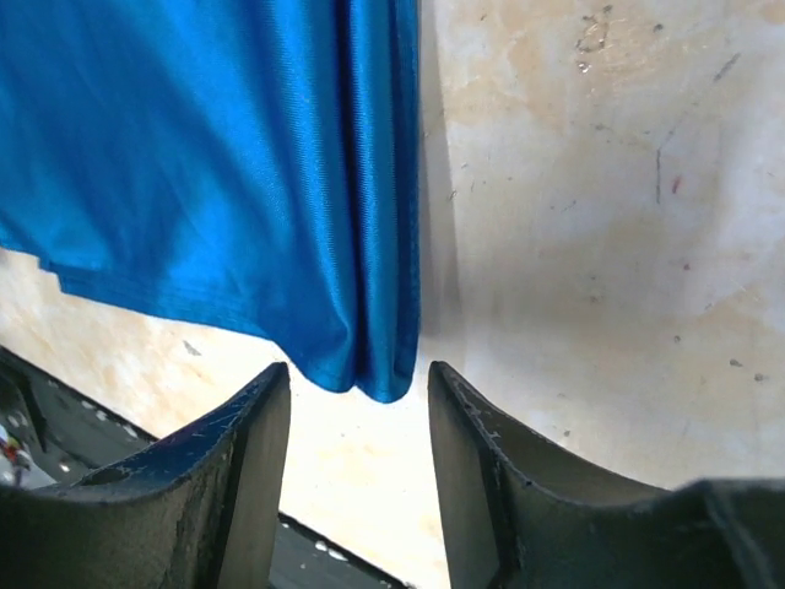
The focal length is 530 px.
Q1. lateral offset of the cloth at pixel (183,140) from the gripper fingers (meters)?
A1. 0.064 meters to the left, approximately.

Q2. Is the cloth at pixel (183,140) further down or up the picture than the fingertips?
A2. The cloth at pixel (183,140) is further up in the picture.

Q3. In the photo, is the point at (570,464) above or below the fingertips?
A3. In the photo, the point at (570,464) is below the fingertips.

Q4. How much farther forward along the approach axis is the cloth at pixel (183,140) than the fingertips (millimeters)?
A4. Approximately 85 millimeters.

